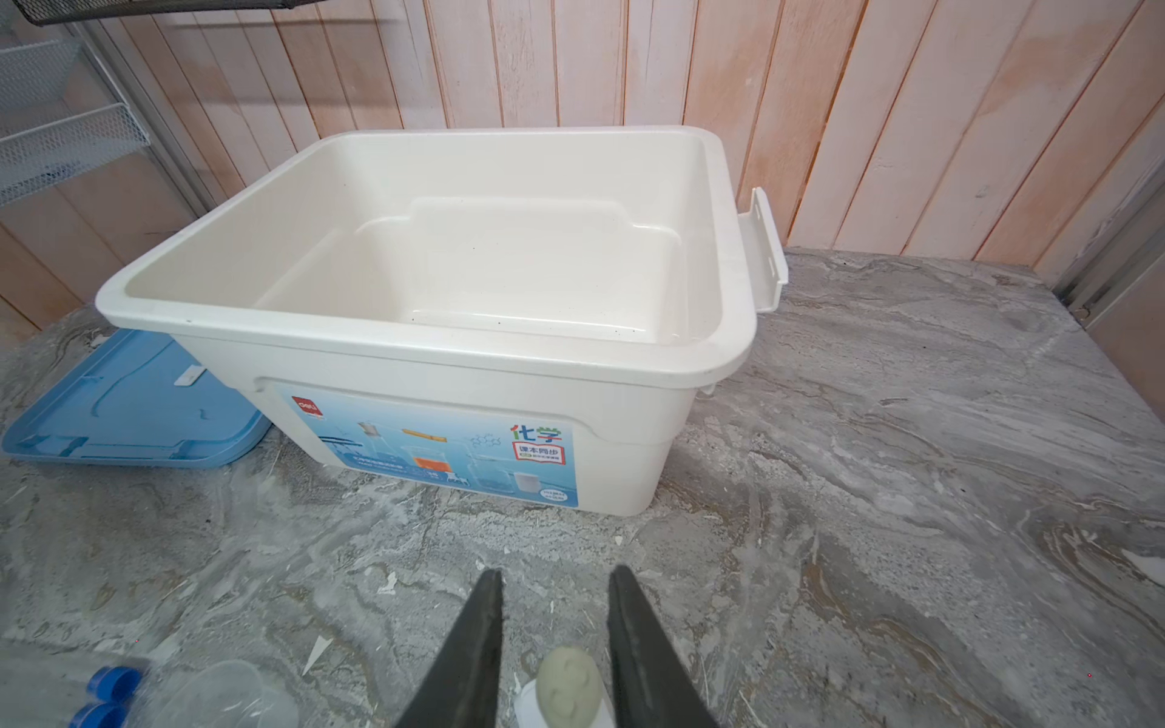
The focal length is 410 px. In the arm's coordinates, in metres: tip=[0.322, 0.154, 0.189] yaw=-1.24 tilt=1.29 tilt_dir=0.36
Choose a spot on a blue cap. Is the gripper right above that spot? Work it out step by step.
Blue cap: at (115, 680)
Going straight down, the gripper lands at: (582, 717)
Offset right in the image ≈ -0.266 m
Offset up in the image ≈ 0.017 m
Image right, in the arm's axes = (cos(yaw), sin(yaw)) = (cos(-1.24), sin(-1.24)) = (0.325, -0.946)
Image up, in the arm's axes = (-sin(yaw), cos(yaw)) = (0.946, 0.325)
Move = offset right × image right + offset up × image up = -0.266 × (0.325, -0.946) + 0.017 × (0.946, 0.325) = (-0.070, 0.257) m
Goal = tip + move = (0.322, 0.154) + (-0.070, 0.257) = (0.252, 0.411) m
Length of the move = √((-0.070)² + 0.257²) = 0.266 m
Lined up (within 0.02 m)? 0.266 ≥ 0.02, so no
